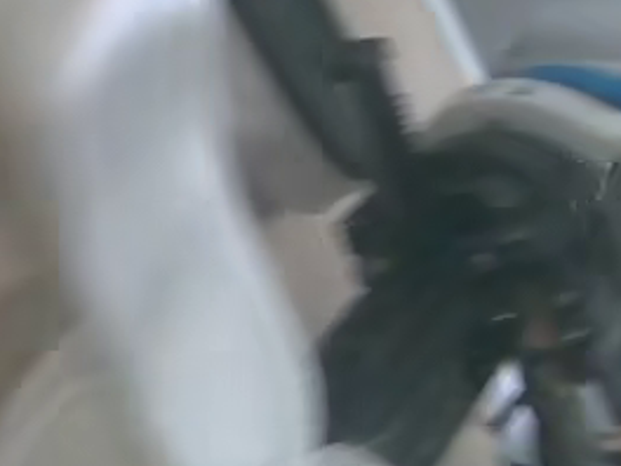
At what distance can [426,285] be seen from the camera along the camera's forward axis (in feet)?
0.67

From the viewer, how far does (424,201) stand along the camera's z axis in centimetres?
21.6

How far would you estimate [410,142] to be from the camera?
0.23 meters

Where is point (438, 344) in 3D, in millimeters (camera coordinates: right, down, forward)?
(26, 23, 198)

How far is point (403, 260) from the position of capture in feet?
0.69

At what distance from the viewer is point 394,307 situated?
7.88 inches

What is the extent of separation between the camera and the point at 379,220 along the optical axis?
0.22 meters

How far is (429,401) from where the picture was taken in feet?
0.63

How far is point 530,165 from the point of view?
0.21m

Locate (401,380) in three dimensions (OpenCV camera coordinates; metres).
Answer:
(0.017, 0.028, 0.189)

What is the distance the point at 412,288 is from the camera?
8.03 inches

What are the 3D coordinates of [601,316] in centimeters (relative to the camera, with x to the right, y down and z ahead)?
(5.9, 1.7, 20.0)
